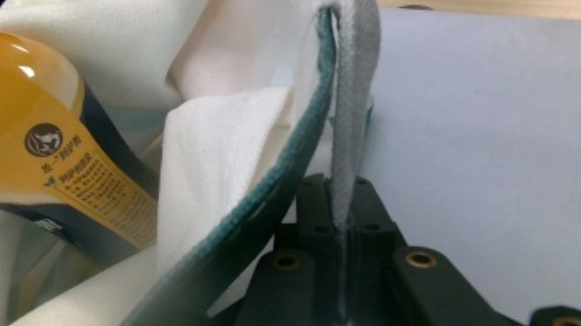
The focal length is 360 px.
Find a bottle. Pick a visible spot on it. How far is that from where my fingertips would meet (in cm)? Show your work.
Where the fingertips would meet: pixel (327, 202), depth ≈ 11.2 cm
Bottle: pixel (45, 163), depth ≈ 11.9 cm
Forward = object depth − fingertip depth = 11.9 − 11.2 = 0.7 cm
Right of the fingertips ≈ -9.3 cm
Down from the fingertips ≈ -1.3 cm
Total distance = √(forward² + right² + down²) = √(0.7² + (-9.3)² + (-1.3)²) = 9.4 cm
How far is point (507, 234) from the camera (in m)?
0.176
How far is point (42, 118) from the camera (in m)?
0.114
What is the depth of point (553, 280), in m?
0.160
